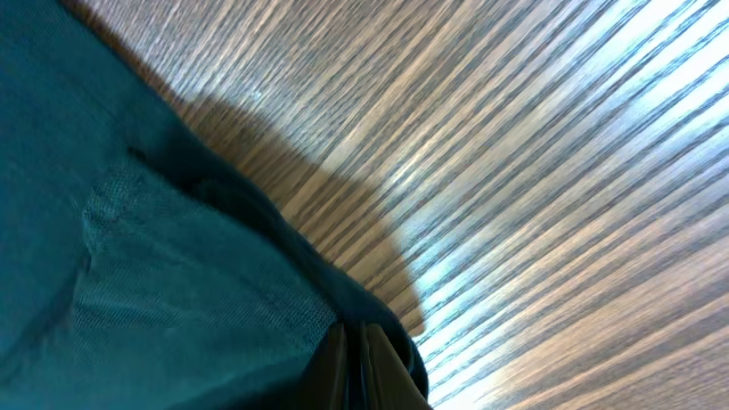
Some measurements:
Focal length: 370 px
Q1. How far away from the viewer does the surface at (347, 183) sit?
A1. 114 millimeters.

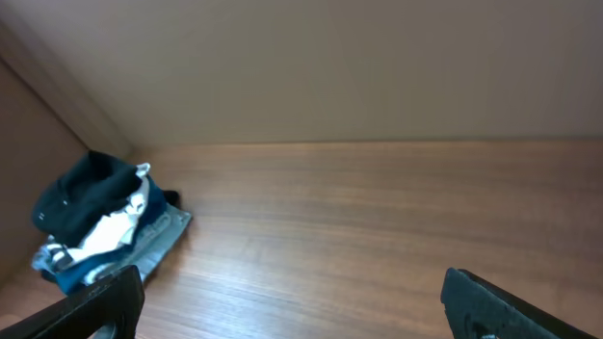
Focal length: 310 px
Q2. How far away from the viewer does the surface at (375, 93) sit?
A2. 611 millimeters.

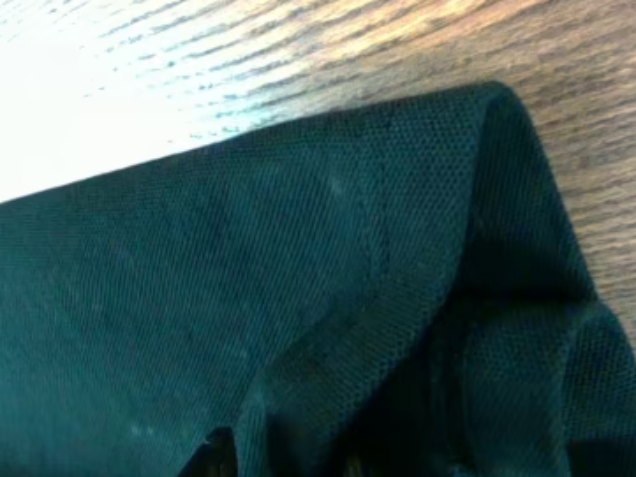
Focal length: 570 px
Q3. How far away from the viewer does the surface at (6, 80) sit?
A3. 145 millimeters.

